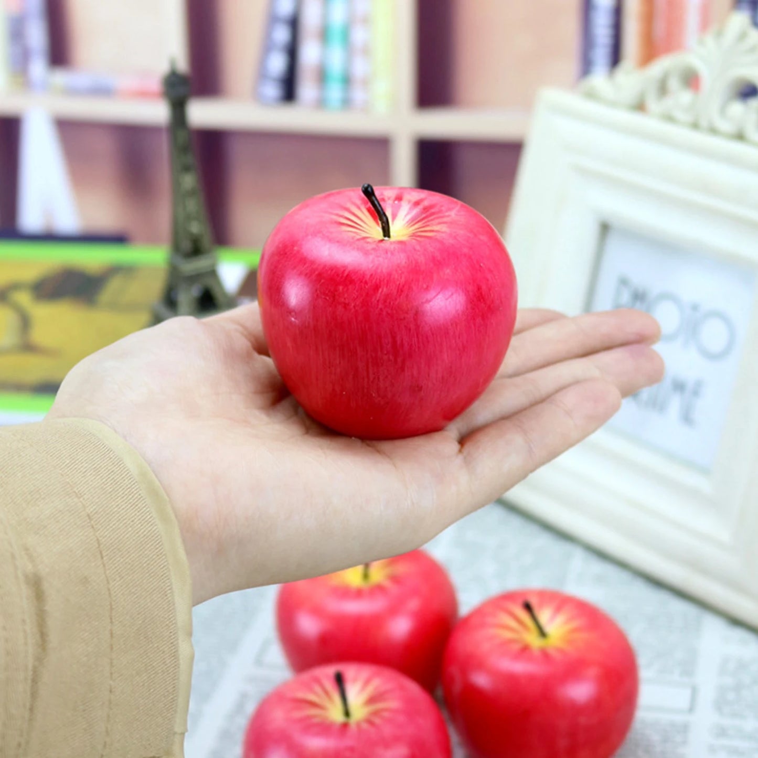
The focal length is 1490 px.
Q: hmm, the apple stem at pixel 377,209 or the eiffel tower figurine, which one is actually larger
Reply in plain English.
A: Of the two objects, the apple stem at pixel 377,209 and the eiffel tower figurine, the larger is the eiffel tower figurine.
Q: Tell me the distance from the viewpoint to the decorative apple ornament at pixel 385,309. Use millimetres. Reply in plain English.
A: Relative to the camera, the decorative apple ornament at pixel 385,309 sits at a depth of 416 mm.
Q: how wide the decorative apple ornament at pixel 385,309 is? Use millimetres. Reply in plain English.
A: Measured across, the decorative apple ornament at pixel 385,309 comes to 74 mm.
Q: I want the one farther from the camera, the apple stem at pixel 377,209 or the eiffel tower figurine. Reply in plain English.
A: From the camera's viewpoint, the farther of the apple stem at pixel 377,209 and the eiffel tower figurine is the eiffel tower figurine.
